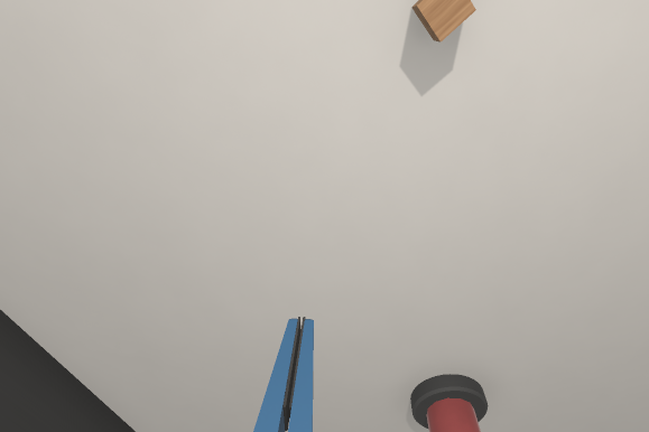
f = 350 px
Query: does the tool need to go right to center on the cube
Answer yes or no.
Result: Yes.
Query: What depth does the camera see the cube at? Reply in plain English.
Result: 20.7cm.
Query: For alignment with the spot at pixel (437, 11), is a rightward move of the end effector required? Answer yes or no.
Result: Yes.
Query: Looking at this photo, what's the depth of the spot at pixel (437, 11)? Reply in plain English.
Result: The depth is 20.8cm.
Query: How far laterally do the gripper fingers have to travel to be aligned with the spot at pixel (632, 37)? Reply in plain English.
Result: Should be 20.2cm right.
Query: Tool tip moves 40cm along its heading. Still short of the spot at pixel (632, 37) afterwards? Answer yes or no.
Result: No.
